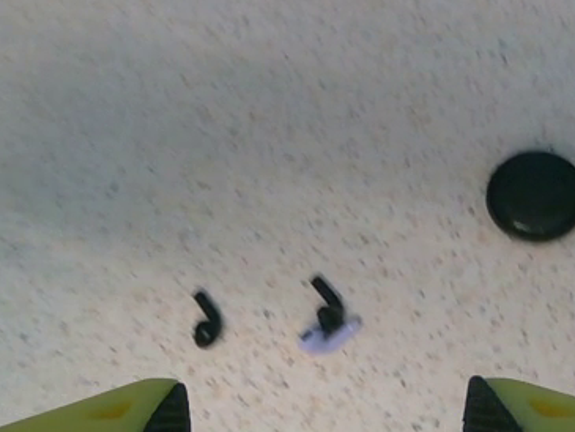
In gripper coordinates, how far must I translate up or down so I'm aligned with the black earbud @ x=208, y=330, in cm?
14.9 cm down

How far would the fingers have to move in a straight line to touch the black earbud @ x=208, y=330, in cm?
about 25.4 cm

